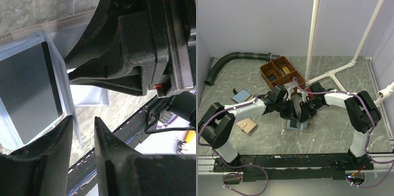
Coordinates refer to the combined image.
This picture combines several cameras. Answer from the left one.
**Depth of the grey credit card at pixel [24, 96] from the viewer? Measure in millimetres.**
~146 mm

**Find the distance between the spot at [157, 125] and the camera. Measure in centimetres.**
~48.3 cm

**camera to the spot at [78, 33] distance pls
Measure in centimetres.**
~18.3 cm

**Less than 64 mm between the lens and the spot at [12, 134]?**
no

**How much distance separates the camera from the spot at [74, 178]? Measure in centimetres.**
~32.0 cm

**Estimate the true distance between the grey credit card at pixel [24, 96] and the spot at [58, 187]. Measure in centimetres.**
~8.4 cm

